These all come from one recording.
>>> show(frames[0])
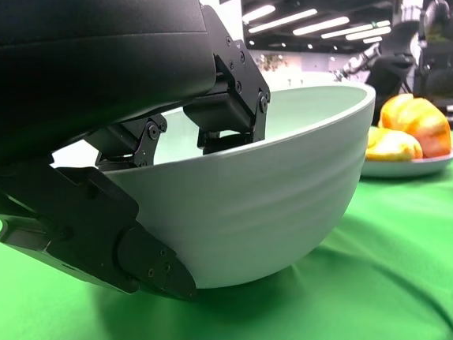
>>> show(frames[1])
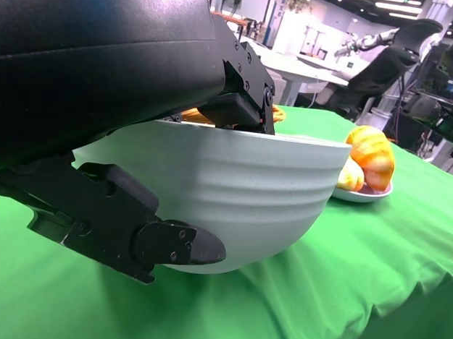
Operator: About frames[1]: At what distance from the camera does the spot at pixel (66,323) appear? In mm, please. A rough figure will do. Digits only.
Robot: 179
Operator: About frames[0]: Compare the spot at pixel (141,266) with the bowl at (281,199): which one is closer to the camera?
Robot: spot at pixel (141,266)
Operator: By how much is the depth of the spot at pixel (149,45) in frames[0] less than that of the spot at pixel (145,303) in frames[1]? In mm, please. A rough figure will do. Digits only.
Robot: 123
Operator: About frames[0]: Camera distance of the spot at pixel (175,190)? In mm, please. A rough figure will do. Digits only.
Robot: 123
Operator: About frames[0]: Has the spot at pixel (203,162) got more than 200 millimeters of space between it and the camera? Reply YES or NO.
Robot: NO
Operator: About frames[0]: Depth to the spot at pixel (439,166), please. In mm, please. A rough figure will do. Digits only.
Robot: 387
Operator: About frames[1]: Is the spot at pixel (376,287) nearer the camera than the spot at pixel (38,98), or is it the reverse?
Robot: spot at pixel (38,98)
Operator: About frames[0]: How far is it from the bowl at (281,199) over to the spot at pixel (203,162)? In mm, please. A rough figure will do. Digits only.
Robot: 41
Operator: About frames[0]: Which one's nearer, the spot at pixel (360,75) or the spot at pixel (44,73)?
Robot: spot at pixel (44,73)
